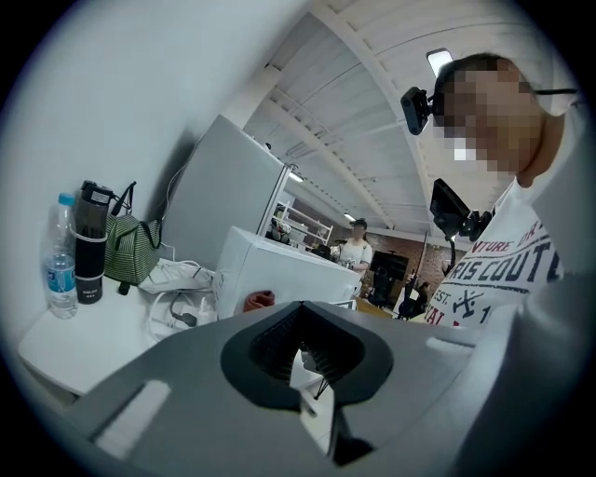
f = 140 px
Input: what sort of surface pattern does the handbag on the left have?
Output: Fine woven or checked pattern
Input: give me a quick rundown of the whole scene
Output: Fisheye view of an indoor workspace, with a dark gripper part at the bottom centre and a person in a printed shirt close on the right. On the left, a white surface holds bottles, a bag and some cables, next to pale box-shaped units. Another person stands further back, under a white beamed ceiling.
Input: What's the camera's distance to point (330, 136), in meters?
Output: Depth: 2.18 m.
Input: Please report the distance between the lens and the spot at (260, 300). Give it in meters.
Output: 0.26 m or so.
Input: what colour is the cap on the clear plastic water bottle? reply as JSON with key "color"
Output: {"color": "blue"}
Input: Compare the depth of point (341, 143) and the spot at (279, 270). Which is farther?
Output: Point (341, 143), it's more distant.
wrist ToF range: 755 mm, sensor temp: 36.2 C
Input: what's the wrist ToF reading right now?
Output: 755 mm
